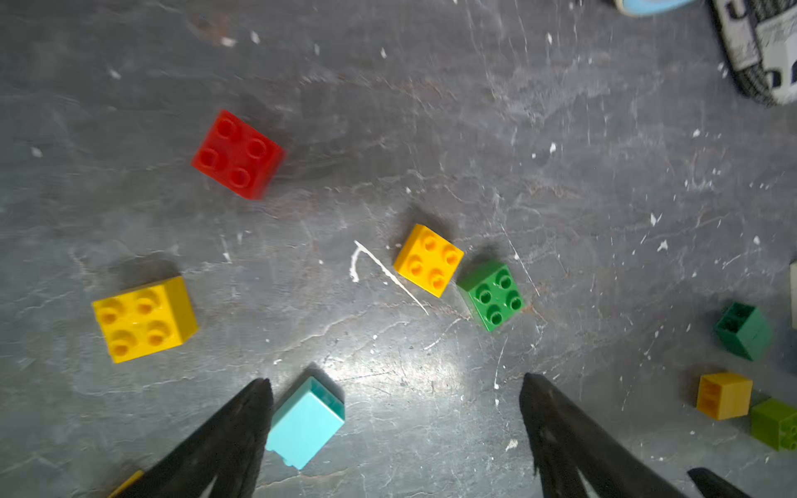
Input: Along the approach direction, how far is the red brick at (x=237, y=152) past the fingertips? Tell me briefly.
Output: Around 83mm to go.
Input: Where in the image do you see a green brick, and how far from the camera (in millimetres)?
Output: (x=491, y=295), 178mm
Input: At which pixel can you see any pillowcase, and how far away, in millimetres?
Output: I can't find the pillowcase in this picture.
Input: Where in the image can you see a yellow brick?
Output: (x=144, y=318)
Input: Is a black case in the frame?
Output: no
Input: Along the gripper's forward direction, how far do the fingertips have left to the light blue brick? Tell me briefly.
Output: 42mm or so.
